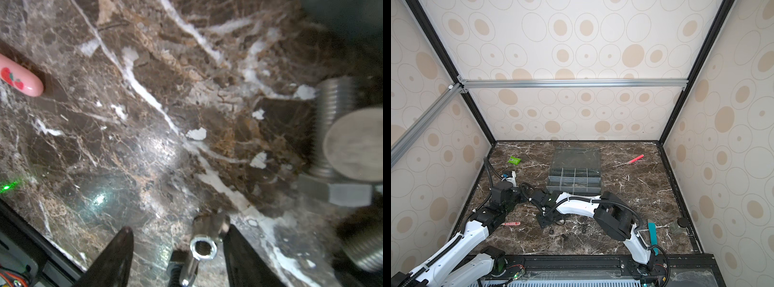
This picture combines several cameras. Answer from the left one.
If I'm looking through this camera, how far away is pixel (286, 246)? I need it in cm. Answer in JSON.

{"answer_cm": 10.9}

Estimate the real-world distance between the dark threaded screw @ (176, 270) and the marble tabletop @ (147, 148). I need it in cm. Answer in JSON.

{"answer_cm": 8.6}

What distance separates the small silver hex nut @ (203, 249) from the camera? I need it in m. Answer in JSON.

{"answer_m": 0.102}

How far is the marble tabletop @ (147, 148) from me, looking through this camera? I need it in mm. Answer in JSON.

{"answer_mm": 109}

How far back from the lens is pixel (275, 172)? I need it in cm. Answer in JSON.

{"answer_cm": 9.8}

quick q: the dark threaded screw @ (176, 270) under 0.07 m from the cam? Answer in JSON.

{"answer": false}

